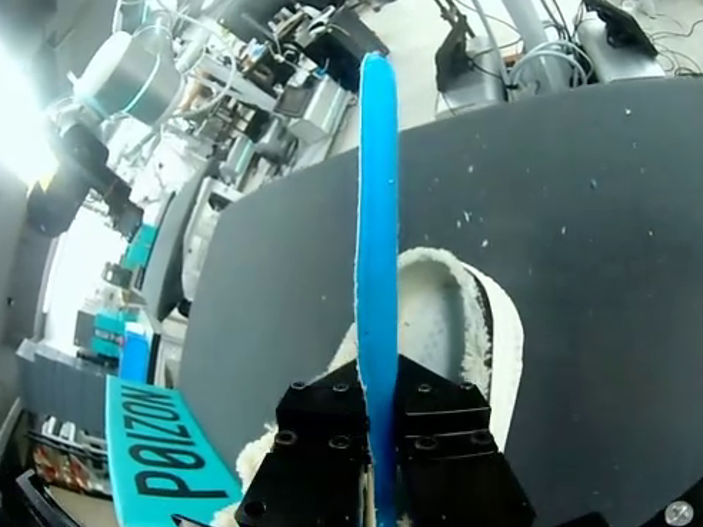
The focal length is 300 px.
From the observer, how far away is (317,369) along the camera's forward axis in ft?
0.78

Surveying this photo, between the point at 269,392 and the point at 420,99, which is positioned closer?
the point at 269,392

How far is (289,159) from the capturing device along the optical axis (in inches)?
82.60

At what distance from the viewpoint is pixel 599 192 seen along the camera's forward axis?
0.12 m

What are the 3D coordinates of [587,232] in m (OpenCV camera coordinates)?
(0.124, -0.016, 0.123)

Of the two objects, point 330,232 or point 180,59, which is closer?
point 330,232

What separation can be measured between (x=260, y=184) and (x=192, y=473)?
2.42 metres

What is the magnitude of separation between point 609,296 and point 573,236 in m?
0.04

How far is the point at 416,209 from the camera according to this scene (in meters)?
0.22

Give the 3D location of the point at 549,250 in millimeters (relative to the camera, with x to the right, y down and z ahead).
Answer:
(106, -6, 138)

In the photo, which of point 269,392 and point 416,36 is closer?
point 269,392

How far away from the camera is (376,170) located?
8.3cm

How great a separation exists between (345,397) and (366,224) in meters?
0.05

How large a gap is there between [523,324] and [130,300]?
18.141 ft

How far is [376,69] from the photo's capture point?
83 millimetres

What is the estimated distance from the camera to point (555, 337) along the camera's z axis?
12.3 centimetres

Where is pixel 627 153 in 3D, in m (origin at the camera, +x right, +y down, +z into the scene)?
(0.159, -0.063, 0.111)

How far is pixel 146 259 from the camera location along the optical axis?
7.334 feet

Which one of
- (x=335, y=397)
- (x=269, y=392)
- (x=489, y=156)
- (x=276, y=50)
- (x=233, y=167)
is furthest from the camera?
(x=233, y=167)

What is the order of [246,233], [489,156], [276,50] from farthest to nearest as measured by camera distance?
[276,50] > [246,233] > [489,156]

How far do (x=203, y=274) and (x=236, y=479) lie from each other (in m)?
0.40

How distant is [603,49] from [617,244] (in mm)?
916

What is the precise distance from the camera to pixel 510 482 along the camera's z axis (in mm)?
50
